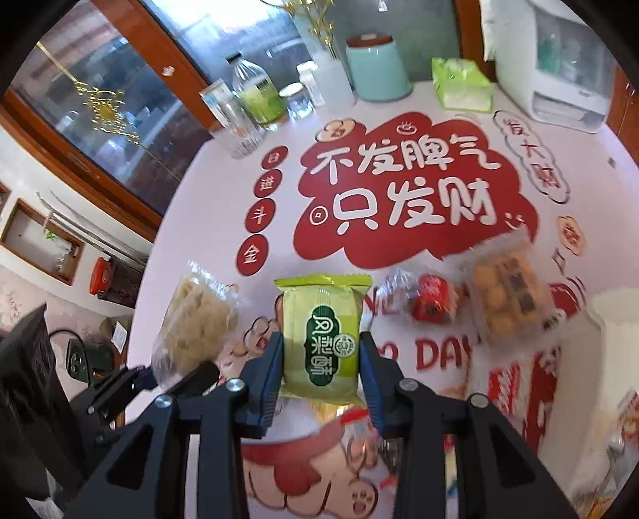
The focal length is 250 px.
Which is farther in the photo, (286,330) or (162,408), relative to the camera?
(286,330)

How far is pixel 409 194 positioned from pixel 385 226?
56 millimetres

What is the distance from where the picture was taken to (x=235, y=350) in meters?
0.28

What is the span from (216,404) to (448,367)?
0.20 meters

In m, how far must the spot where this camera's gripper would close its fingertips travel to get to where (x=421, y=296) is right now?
0.11

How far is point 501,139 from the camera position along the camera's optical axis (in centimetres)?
25.7

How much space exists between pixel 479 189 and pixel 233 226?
1.178 feet

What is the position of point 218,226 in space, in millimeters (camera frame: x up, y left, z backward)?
(81, 171, -382)

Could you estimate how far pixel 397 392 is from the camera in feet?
0.24

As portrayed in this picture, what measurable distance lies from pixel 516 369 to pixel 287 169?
1.356ft

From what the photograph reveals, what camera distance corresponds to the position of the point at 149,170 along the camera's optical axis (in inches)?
41.03

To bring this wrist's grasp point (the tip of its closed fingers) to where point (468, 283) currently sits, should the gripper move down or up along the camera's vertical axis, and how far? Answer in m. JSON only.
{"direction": "up", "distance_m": 0.029}

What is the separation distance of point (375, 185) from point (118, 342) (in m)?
1.53

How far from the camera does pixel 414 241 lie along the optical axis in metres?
0.25

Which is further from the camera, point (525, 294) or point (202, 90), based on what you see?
point (202, 90)

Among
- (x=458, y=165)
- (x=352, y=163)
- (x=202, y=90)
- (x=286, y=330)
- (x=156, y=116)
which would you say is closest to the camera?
(x=286, y=330)

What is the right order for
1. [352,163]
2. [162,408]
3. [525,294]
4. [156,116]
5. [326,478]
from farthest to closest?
[156,116] > [352,163] > [326,478] > [525,294] > [162,408]

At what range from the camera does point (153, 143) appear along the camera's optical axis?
1.05 m

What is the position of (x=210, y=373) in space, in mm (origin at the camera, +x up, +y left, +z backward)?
(-67, 75, -144)

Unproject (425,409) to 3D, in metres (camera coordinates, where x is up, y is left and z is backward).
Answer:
(-0.042, -0.033, -0.064)

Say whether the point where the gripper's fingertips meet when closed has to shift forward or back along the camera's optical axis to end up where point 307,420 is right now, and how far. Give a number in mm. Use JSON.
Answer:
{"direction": "forward", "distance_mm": 90}

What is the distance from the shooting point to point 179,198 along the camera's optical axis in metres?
0.49

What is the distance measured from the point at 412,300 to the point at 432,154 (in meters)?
0.23

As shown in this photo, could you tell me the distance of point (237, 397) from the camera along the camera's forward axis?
0.237ft

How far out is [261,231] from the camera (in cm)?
34.0

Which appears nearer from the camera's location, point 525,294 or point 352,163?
point 525,294

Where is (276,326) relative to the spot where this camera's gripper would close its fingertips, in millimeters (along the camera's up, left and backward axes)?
(-23, 51, -144)
